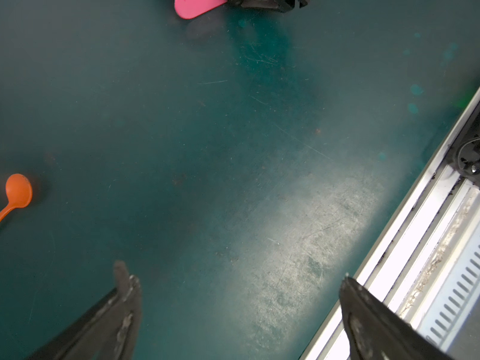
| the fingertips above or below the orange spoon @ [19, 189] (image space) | below |
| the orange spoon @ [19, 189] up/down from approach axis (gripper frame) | down: 4.9 centimetres |
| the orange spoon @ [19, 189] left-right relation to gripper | left |
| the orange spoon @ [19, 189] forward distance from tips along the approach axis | 16.6 centimetres |
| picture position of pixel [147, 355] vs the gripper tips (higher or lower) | lower |
